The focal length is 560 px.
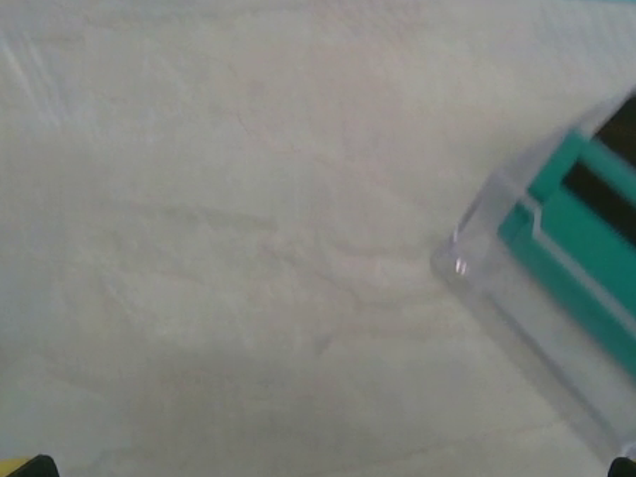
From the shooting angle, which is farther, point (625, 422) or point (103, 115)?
point (103, 115)

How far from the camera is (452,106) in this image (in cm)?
30.1

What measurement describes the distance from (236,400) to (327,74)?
0.196 metres

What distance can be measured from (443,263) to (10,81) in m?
0.248

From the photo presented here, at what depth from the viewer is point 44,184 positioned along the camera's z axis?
25.7 centimetres

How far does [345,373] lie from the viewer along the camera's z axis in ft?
0.657

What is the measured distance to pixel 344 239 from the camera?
241 millimetres

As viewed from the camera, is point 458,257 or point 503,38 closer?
point 458,257

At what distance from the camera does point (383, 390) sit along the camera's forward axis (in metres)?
0.196

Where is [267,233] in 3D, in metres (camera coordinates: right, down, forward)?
(-0.022, -0.002, 0.241)

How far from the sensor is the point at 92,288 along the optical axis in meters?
0.221

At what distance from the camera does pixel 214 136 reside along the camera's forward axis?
11.05 inches

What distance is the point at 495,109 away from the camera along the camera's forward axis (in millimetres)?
301

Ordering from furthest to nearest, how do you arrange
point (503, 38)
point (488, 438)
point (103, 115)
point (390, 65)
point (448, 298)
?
1. point (503, 38)
2. point (390, 65)
3. point (103, 115)
4. point (448, 298)
5. point (488, 438)

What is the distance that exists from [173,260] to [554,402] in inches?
6.23

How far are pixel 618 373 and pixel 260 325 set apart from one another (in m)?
0.135

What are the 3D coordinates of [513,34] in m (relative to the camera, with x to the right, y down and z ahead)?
(0.121, -0.126, 0.349)

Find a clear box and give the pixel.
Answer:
[619, 292]
